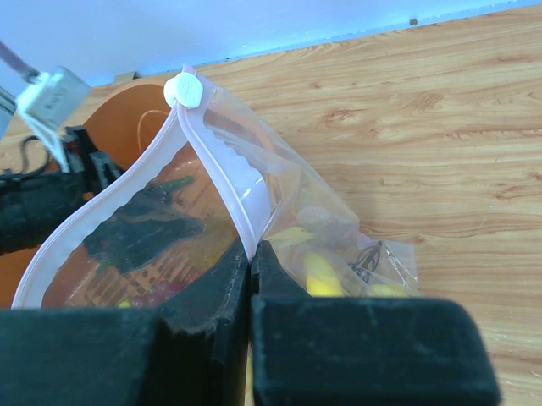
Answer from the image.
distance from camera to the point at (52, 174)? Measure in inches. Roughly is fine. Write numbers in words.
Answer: eleven inches
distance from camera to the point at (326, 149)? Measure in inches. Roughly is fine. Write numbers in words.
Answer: nineteen inches
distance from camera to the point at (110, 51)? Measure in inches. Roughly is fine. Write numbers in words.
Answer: twenty-seven inches
